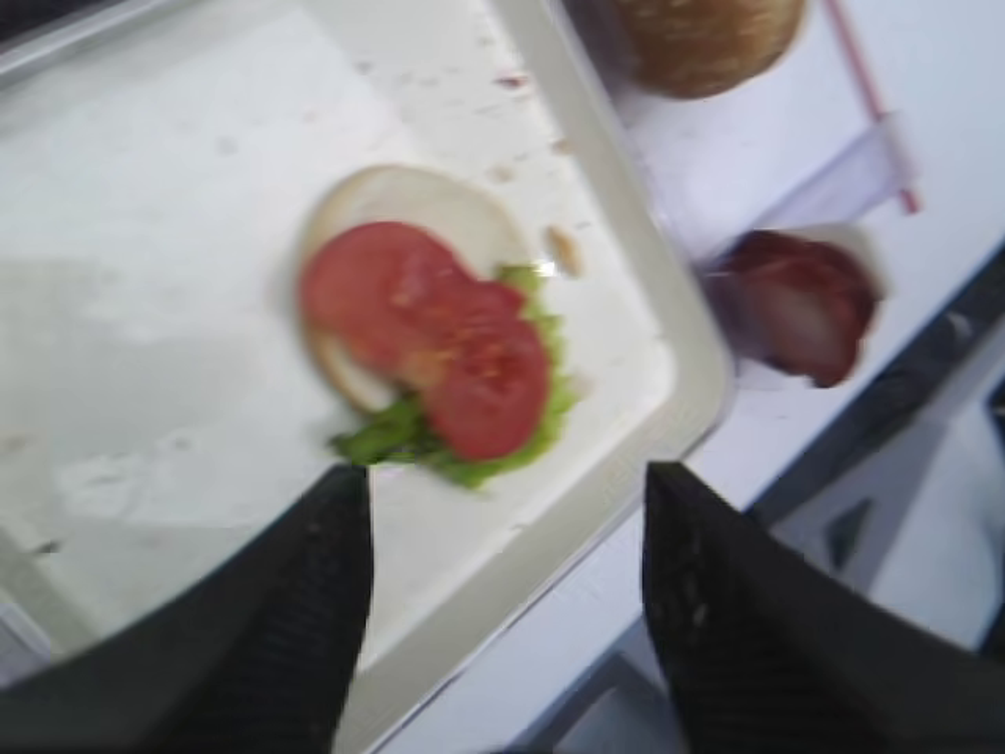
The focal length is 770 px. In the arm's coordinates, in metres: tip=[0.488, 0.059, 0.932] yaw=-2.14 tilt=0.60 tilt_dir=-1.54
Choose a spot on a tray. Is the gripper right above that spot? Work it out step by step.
Tray: pixel (628, 234)
Going straight down, the gripper lands at: (279, 407)
Error right in the picture ≈ 0.139 m
Error up in the picture ≈ 0.061 m
Picture right, in the arm's axes = (cos(yaw), sin(yaw)) = (cos(-2.14), sin(-2.14)) = (-0.539, -0.842)
Picture up, in the arm's axes = (-sin(yaw), cos(yaw)) = (0.842, -0.539)
Move = error right * picture right + error up * picture up = 0.139 * (-0.539, -0.842) + 0.061 * (0.842, -0.539) = (-0.024, -0.150) m
New position = tip + move = (0.488, 0.059) + (-0.024, -0.150) = (0.464, -0.091) m
Length of the move = sqrt((-0.024)^2 + (-0.150)^2) = 0.152 m
Lined up (within 0.02 m)? 0.152 >= 0.02, so no
